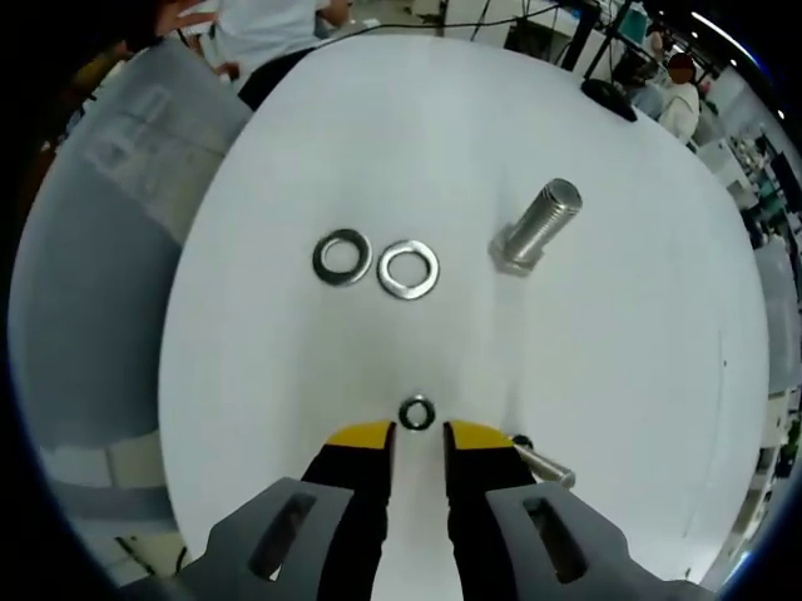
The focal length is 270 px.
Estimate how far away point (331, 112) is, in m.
0.186
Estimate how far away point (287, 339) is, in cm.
13.7
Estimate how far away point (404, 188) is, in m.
0.163
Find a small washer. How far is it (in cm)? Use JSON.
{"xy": [407, 247], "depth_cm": 15.1}
